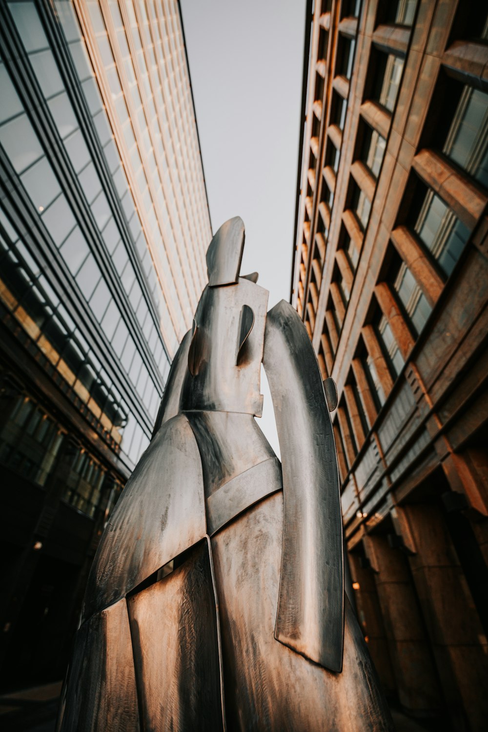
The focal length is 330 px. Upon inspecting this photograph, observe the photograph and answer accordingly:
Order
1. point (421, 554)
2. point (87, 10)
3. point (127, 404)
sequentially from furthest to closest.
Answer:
point (127, 404), point (87, 10), point (421, 554)

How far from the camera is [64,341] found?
13531mm

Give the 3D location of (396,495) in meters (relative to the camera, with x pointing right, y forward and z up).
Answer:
(4.08, 8.88, -3.48)

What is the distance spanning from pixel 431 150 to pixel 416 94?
4.24 feet

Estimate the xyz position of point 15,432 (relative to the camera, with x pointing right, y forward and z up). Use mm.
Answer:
(-7589, 10977, -2195)

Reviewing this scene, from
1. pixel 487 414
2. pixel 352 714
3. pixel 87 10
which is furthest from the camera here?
pixel 87 10

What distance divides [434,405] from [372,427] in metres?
3.59

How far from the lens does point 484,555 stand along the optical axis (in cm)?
541

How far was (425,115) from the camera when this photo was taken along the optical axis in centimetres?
716

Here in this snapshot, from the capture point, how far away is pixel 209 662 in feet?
3.21

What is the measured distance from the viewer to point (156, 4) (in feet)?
66.4

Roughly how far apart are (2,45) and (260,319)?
13305 millimetres

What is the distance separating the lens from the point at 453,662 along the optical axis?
20.6 feet

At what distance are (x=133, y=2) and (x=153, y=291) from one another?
14560 millimetres

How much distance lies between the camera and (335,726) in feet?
2.86

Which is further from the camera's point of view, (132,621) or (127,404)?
(127,404)

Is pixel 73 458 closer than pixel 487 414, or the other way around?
pixel 487 414

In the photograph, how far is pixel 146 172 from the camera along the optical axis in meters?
19.6

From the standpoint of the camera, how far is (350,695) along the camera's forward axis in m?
0.91

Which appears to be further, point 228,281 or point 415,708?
point 415,708

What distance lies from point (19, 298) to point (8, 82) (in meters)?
6.24

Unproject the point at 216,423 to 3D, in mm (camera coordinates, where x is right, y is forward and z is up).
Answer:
(-126, 1513, -265)

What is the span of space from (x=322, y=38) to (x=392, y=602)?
878 inches
